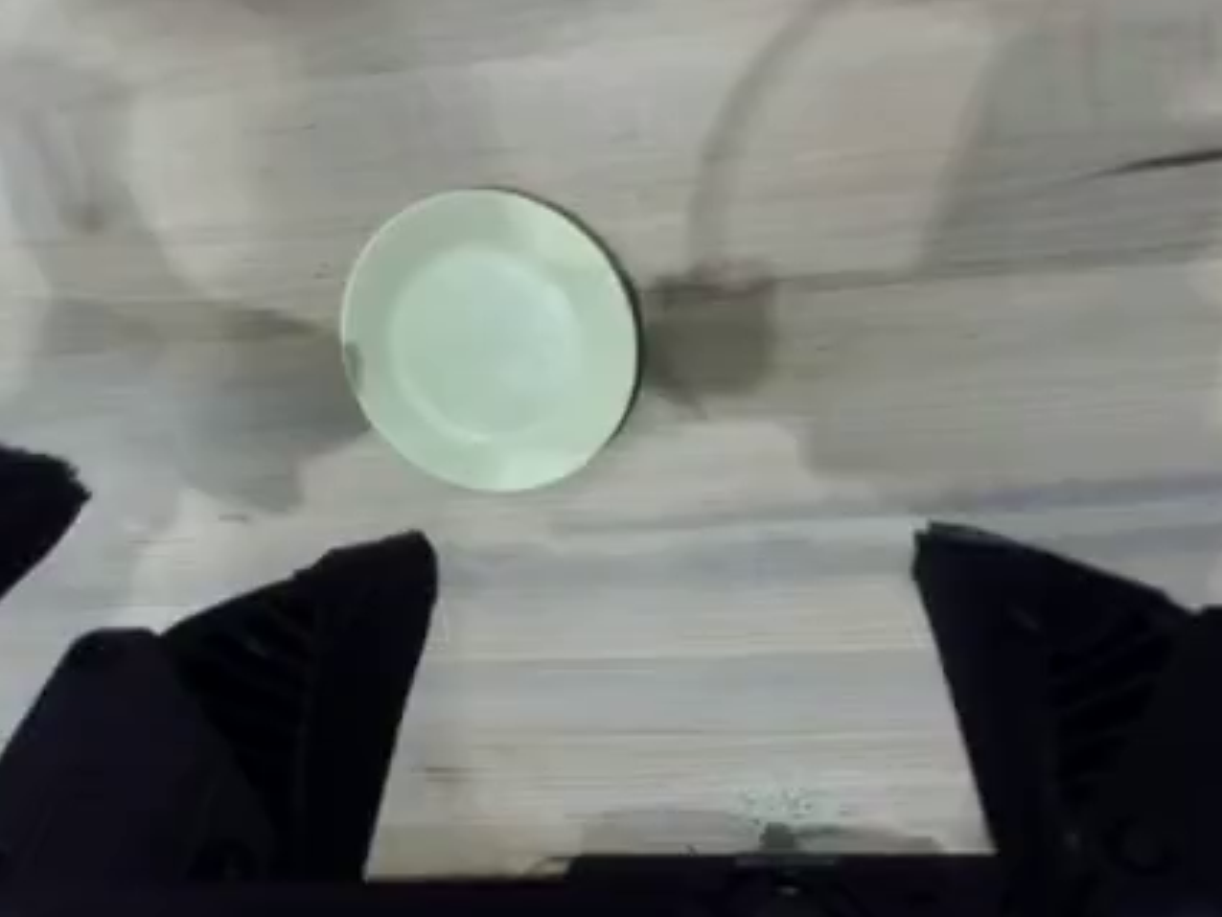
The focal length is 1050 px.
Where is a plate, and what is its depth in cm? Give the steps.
Position in the image: (487, 300)
Edges: (490, 191), (490, 490)
Apparent span = 490 - 191 = 299 px
Physical span ≈ 11.4 cm
Distance = focal length · physical span / apparent span = 1050 · 11.4 / 299 = 40.0 cm
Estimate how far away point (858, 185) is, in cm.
36.6
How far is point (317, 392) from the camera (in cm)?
42.0
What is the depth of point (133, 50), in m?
0.39
